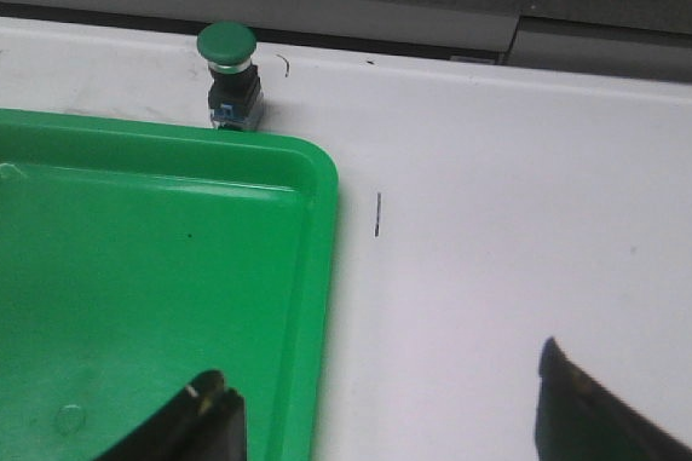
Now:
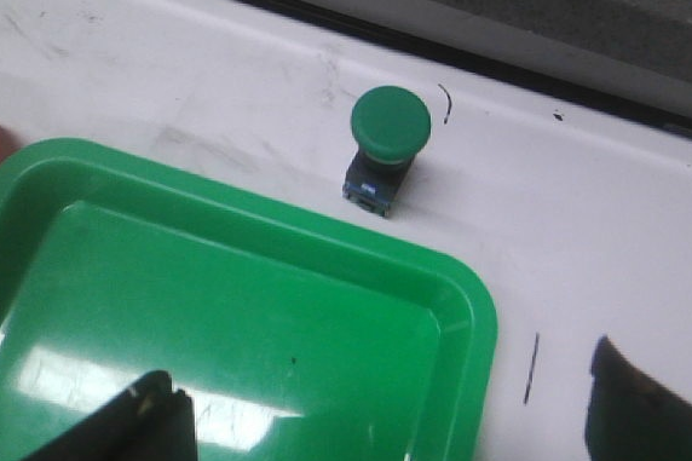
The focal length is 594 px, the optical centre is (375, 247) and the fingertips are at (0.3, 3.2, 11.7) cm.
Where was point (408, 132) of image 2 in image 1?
[239, 43]
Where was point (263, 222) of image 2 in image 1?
[148, 138]
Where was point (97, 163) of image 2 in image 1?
[11, 120]
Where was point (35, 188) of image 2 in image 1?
out of view
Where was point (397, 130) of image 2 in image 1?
[231, 43]
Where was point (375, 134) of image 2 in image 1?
[215, 48]
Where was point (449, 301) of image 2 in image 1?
[304, 174]
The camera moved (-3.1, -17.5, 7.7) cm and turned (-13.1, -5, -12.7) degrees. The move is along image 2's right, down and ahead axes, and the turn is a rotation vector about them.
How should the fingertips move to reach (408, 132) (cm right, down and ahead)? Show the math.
Same point in image 1: (239, 43)
Lens distortion: small
Corrected for the turn = (239, 43) rotated by (13.1, 5, 12.7) degrees = (348, -143)
Parallax in y = -143 - 132 = -275 px
Pixels from centre = -143 - 247 = -390 px
Depth = (focal length * move down - pixels from centre * move ahead) / parallax = (594 * (-17.5) - (-390) * 7.7) / (-275) = (-10395 - (-3003)) / (-275) = -7392 / (-275) = 26.9 cm
Right of the camera = (x - centre x) * depth / focal length = (408 - 375) * 26.9 / 594 = 1.5 cm
Down from the camera = (y - centre y) * depth / focal length = (132 - 247) * 26.9 / 594 = -5.2 cm
From the fingertips = (right, down, depth) - fingertips = (1.5, -5.2, 26.9) - (0.3, 3.2, 11.7) = (1.2, -8.4, 15.2) cm
Would the fingertips close on that exact spot? no
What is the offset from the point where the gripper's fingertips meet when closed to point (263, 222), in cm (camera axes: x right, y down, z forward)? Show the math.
Same point in image 1: (148, 138)
Lens distortion: small
Corrected for the turn = (148, 138) rotated by (13.1, 5, 12.7) degrees = (236, -51)
Parallax in y = -51 - 222 = -273 px
Pixels from centre = -51 - 247 = -298 px
Depth = (focal length * move down - pixels from centre * move ahead) / parallax = (594 * (-17.5) - (-298) * 7.7) / (-273) = (-10395 - (-2294.6)) / (-273) = -8100.4 / (-273) = 29.7 cm
Right of the camera = (x - centre x) * depth / focal length = (263 - 375) * 29.7 / 594 = -5.6 cm
Down from the camera = (y - centre y) * depth / focal length = (222 - 247) * 29.7 / 594 = -1.2 cm
From the fingertips = (right, down, depth) - fingertips = (-5.6, -1.2, 29.7) - (0.3, 3.2, 11.7) = (-5.9, -4.4, 18.0) cm
Would the fingertips close on that exact spot? no
